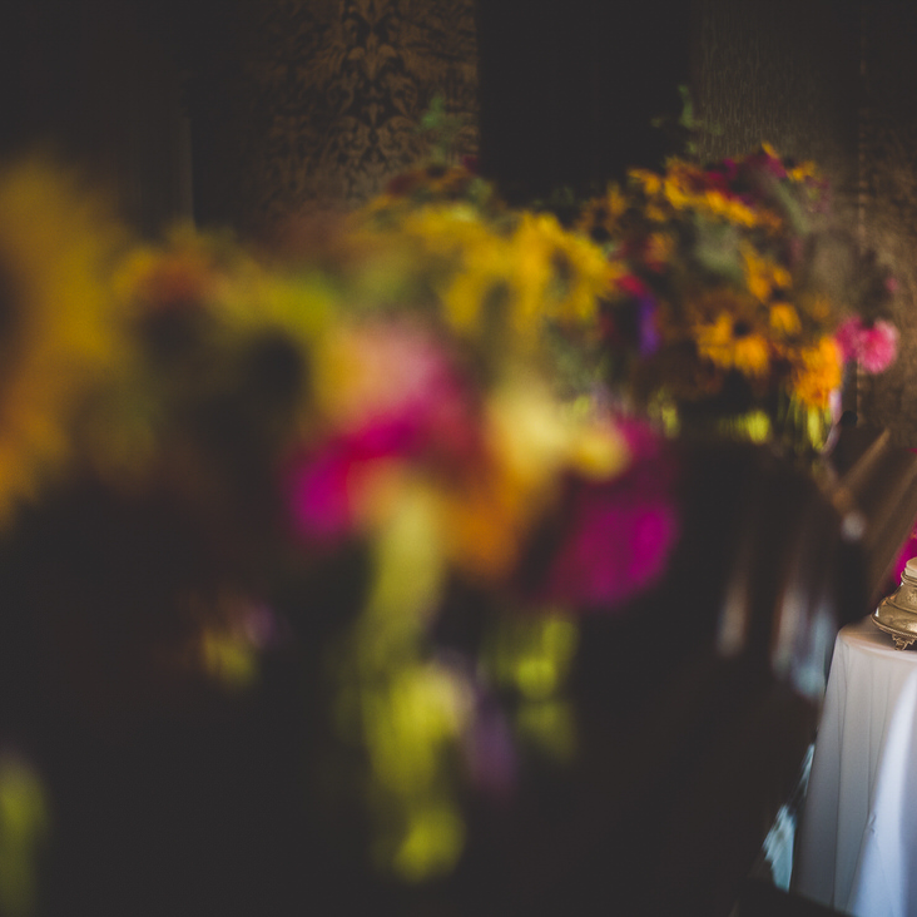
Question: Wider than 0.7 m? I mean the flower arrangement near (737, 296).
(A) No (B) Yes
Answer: A

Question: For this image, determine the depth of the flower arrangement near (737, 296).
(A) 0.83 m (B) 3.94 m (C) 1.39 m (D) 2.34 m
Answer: C

